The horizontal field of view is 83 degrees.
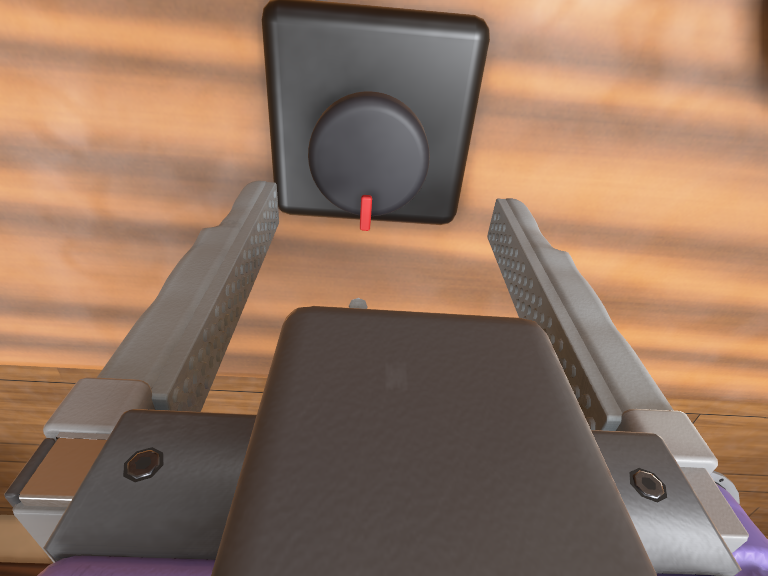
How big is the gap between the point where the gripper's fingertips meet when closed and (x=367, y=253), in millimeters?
68

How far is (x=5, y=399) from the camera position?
1.618 metres

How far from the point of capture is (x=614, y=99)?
0.188 m

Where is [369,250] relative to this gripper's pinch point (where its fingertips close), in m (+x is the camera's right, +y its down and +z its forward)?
(-0.008, 0.010, 0.066)

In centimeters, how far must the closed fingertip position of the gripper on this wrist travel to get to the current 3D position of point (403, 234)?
6.1

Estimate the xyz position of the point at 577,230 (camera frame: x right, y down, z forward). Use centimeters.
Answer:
(10.0, -3.0, 22.5)

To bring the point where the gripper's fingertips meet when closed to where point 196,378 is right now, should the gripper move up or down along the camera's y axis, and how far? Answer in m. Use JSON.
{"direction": "down", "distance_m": 0.048}

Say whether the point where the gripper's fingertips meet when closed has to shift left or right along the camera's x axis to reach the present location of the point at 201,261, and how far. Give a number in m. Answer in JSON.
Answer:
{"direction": "left", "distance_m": 0.048}

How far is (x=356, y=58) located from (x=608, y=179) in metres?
0.130

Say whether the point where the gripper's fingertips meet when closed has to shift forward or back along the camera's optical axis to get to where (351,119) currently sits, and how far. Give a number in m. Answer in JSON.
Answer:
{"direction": "back", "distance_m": 0.020}

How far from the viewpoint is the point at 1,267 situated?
23.7 centimetres

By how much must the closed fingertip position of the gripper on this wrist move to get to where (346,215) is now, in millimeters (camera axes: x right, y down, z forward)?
(-19, -6, 45)

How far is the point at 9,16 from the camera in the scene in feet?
0.556

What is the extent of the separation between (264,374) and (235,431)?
0.774 feet

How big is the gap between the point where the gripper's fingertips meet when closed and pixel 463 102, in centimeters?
5.9

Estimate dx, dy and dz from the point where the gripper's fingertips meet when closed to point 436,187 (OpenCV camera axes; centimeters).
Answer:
(2.4, -1.7, 3.5)

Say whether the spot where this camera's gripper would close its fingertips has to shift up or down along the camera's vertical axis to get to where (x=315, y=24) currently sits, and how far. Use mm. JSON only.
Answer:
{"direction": "up", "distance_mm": 69}

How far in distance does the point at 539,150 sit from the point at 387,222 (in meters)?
0.079

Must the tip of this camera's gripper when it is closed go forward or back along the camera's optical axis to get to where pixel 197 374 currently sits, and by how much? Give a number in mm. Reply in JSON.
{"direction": "back", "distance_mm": 75}

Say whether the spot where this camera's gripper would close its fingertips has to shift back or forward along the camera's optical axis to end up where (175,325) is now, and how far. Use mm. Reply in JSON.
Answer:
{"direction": "back", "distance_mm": 74}
